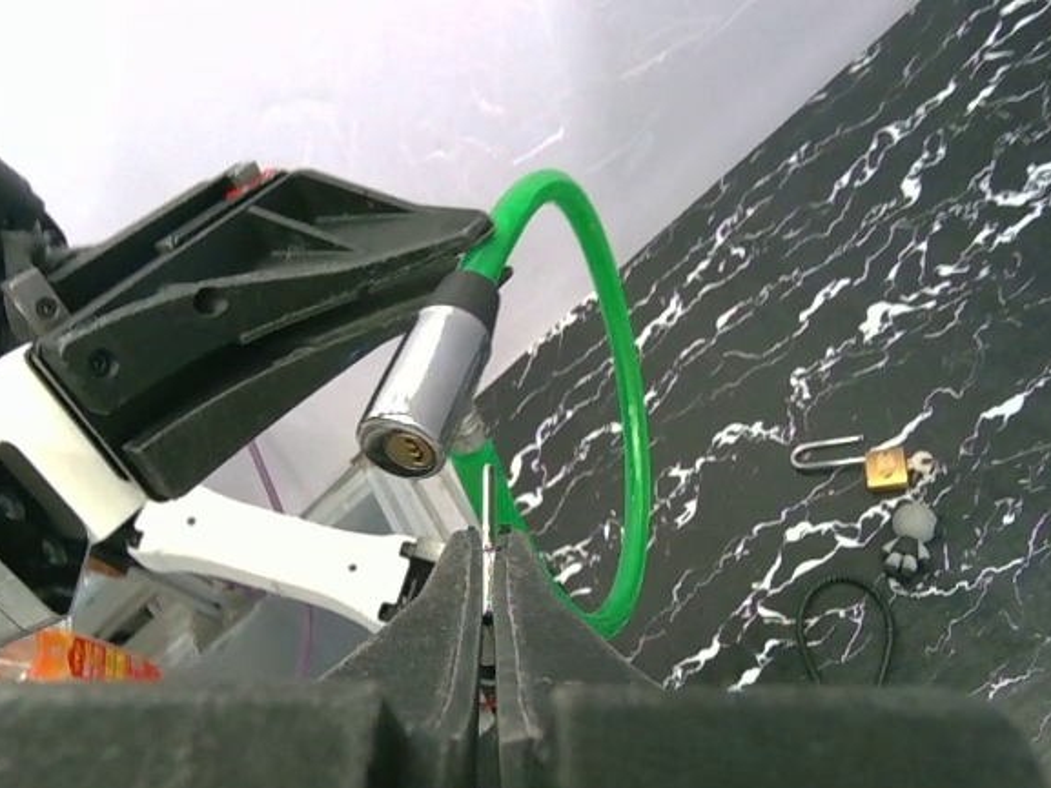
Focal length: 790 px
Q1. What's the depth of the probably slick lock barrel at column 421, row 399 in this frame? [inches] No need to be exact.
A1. Roughly 7 inches from the viewpoint.

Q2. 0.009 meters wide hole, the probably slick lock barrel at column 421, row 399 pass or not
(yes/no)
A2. No

